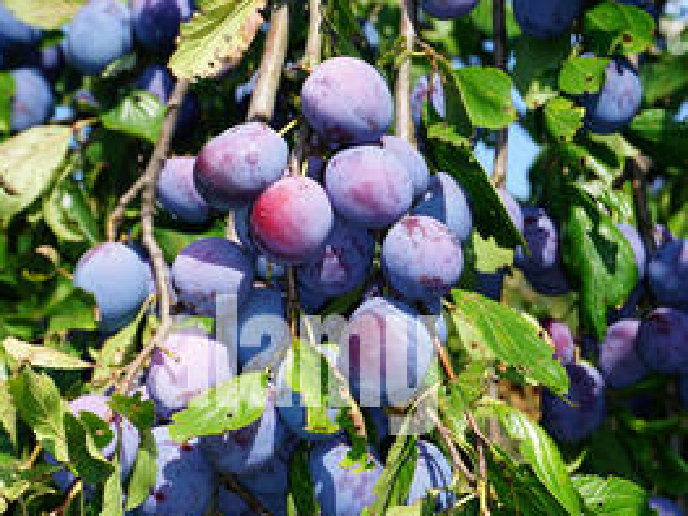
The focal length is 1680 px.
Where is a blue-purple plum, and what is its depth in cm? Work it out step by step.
Location: (384, 353)
Opposite edges: (384, 298), (387, 405)
Size in pixels = √((387 − 384)² + (405 − 298)²) = 107 px
Real size ≈ 3.8 cm
Depth = focal length × real size ÷ size in pixels = 1680 × 3.8 ÷ 107 = 59.7 cm
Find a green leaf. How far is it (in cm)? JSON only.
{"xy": [225, 24], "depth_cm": 66.0}
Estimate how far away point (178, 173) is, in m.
0.720
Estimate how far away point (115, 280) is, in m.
0.696
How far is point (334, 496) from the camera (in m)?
0.608
